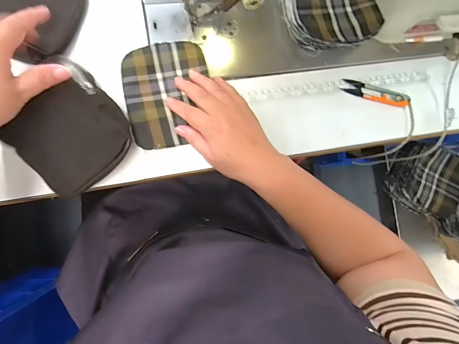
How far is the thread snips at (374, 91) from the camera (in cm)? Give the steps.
Opposite edges: (340, 86), (407, 106)
Real span ≈ 10.3 cm
Span in the image = √((407 − 340)² + (106 − 86)²) = 70 px
Focal length ≈ 270 px
Depth = focal length × real span ÷ span in the image = 270 × 10.3 ÷ 70 = 39.7 cm
